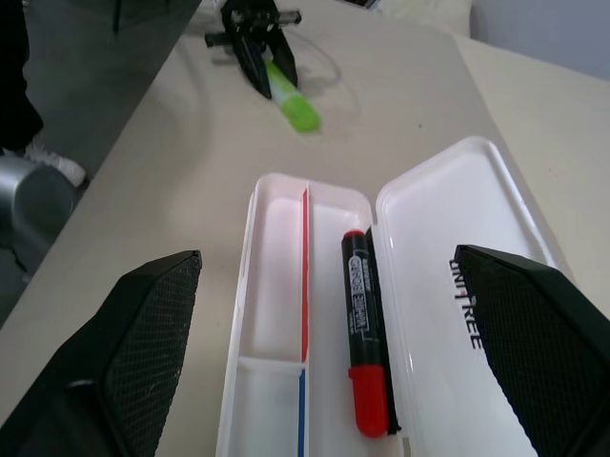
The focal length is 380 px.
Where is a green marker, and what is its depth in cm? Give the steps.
Position in the image: (301, 114)
Edge pixels: (278, 106), (297, 91)
Apparent size = √((297 - 278)² + (106 - 91)²) = 24 px
Real size ≈ 2.2 cm
Distance = focal length × real size / apparent size = 380 × 2.2 / 24 = 34.8 cm
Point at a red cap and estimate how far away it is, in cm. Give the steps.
Position in the image: (367, 376)
Edge pixels: (355, 403), (386, 399)
Apparent size = √((386 - 355)² + (403 - 399)²) = 31 px
Real size ≈ 1.6 cm
Distance = focal length × real size / apparent size = 380 × 1.6 / 31 = 19.6 cm
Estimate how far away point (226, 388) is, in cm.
19.6
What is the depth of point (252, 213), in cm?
26.9
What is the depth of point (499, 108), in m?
0.484
